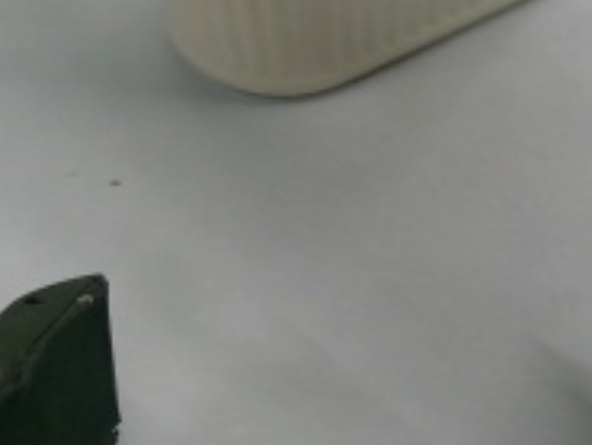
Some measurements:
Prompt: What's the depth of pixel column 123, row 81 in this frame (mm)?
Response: 154 mm, roughly.

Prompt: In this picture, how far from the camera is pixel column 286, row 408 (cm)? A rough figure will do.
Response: Roughly 11 cm from the viewpoint.

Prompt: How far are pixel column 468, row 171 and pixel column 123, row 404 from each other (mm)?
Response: Around 77 mm.

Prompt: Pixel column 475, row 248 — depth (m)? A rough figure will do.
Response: It's 0.13 m away.

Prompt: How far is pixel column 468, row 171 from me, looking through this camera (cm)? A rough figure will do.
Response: It's roughly 13 cm from the lens.

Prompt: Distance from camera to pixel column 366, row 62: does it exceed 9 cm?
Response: yep

